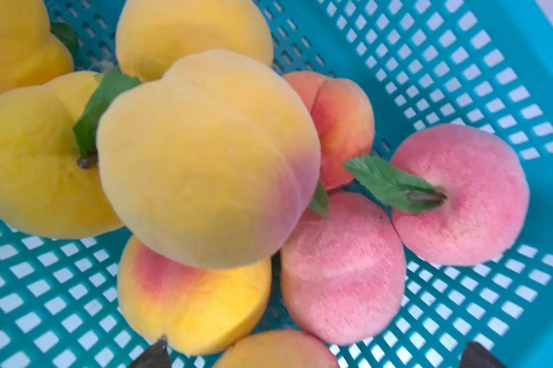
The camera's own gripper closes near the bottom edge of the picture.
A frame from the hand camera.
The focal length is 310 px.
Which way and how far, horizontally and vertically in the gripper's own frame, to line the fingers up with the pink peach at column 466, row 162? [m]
Aligning the claw with the pink peach at column 466, row 162 in gripper coordinates takes 0.075 meters right and 0.030 meters up.

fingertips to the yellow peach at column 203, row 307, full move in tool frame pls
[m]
Move 0.044 meters left, 0.020 meters down and 0.035 meters forward.

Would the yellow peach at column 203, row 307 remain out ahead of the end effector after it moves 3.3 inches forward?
No.

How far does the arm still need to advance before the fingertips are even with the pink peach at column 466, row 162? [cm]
6.9 centimeters forward.

